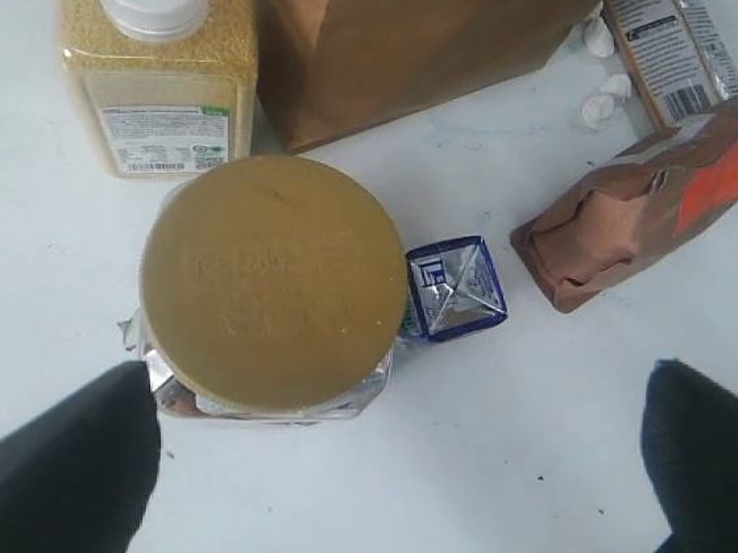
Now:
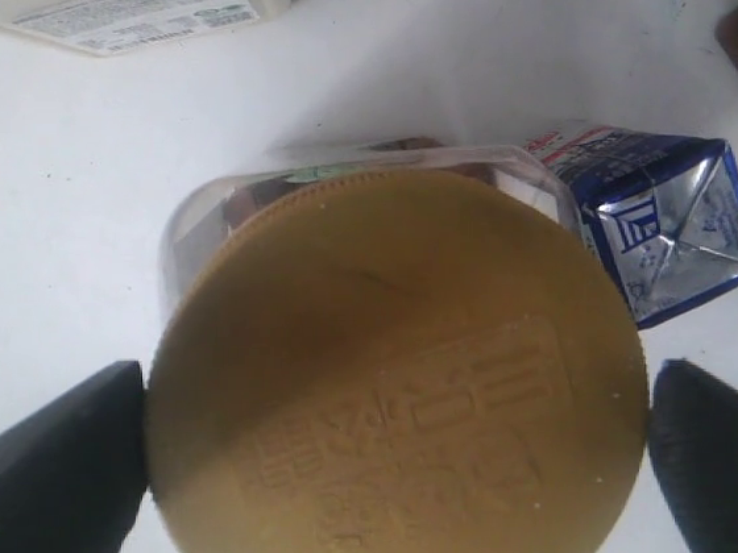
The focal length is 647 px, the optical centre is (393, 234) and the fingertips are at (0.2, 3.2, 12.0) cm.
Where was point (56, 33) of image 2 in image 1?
[114, 132]
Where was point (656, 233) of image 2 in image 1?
[443, 282]
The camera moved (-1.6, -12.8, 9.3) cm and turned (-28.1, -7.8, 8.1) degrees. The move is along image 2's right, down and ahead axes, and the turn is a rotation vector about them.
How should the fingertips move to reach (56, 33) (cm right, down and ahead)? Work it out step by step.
Same point in image 1: (114, 132)
Lens distortion: small
With the camera's turn undone = (114, 132) rotated by (28.1, 7.8, -8.1) degrees = (131, -190)
Parallax in y = -190 - 33 = -223 px
Pixels from centre = -190 - 234 = -424 px
Depth = (focal length × move down - pixels from centre × move ahead) / parallax = (647 × (-12.8) - (-424) × 9.3) / (-223) = (-8281.6 - (-3943.2)) / (-223) = -4338.4 / (-223) = 19.5 cm
Right of the camera = (x - centre x) × depth / focal length = (56 - 393) × 19.5 / 647 = -10.2 cm
Down from the camera = (y - centre y) × depth / focal length = (33 - 234) × 19.5 / 647 = -6.1 cm
Offset = (right, down, depth) - fingertips = (-10.2, -6.1, 19.5) - (0.2, 3.2, 12.0) = (-10.4, -9.3, 7.5) cm
Would the fingertips close on that exact spot? no
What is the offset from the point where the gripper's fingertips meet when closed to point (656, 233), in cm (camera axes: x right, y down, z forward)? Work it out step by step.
Same point in image 1: (443, 282)
Lens distortion: small
With the camera's turn undone = (443, 282) rotated by (28.1, 7.8, -8.1) degrees = (526, -70)
Parallax in y = -70 - 233 = -303 px
Pixels from centre = -70 - 234 = -304 px
Depth = (focal length × move down - pixels from centre × move ahead) / parallax = (647 × (-12.8) - (-304) × 9.3) / (-303) = (-8281.6 - (-2827.2)) / (-303) = -5454.4 / (-303) = 18.0 cm
Right of the camera = (x - centre x) × depth / focal length = (656 - 393) × 18.0 / 647 = 7.3 cm
Down from the camera = (y - centre y) × depth / focal length = (233 - 234) × 18.0 / 647 = 0.0 cm
Offset = (right, down, depth) - fingertips = (7.3, 0.0, 18.0) - (0.2, 3.2, 12.0) = (7.1, -3.2, 6.0) cm
Would the fingertips close on that exact spot? no
